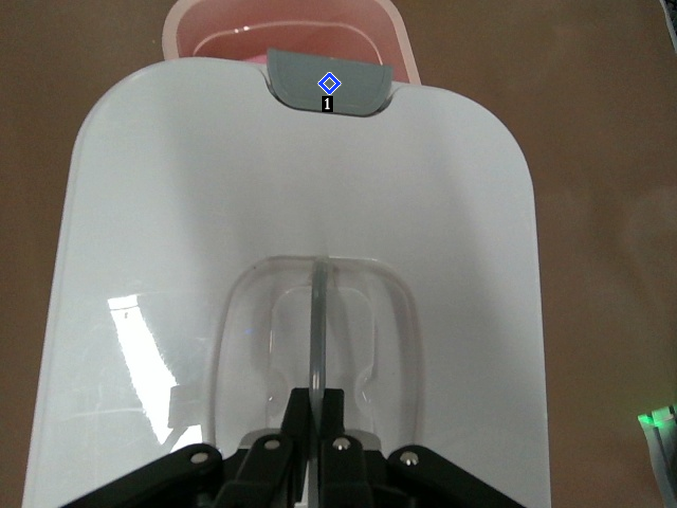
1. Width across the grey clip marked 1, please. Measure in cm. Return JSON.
{"result_cm": 2.8}
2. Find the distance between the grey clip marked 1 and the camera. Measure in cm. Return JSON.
{"result_cm": 20.6}
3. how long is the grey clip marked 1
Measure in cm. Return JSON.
{"result_cm": 6.3}
